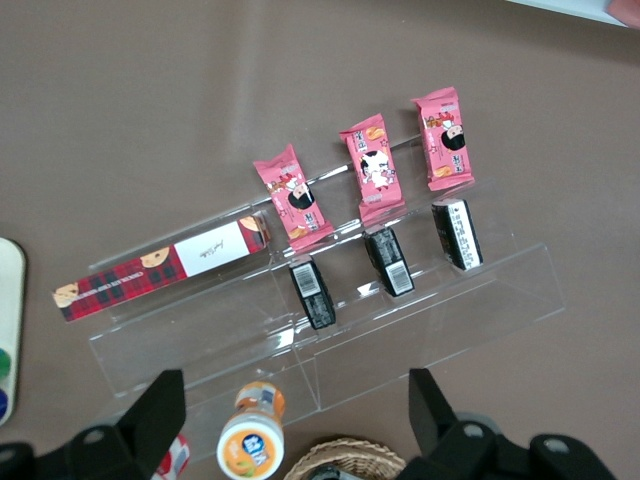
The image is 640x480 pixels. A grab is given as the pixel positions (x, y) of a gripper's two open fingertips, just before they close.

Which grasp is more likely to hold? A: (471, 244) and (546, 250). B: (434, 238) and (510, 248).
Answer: B

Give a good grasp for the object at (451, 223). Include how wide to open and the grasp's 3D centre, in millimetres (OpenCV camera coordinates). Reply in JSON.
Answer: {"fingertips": [[426, 257], [483, 227]], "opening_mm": 73, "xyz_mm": [148, 2, 436]}

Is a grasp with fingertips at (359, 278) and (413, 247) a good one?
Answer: Yes

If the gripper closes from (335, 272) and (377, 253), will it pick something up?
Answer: No

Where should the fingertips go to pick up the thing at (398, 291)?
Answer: [[363, 266], [406, 250]]

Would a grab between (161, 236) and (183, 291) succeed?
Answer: Yes

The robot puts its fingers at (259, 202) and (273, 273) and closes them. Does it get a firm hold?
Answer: No

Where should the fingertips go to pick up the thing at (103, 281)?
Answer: [[158, 241], [178, 289]]

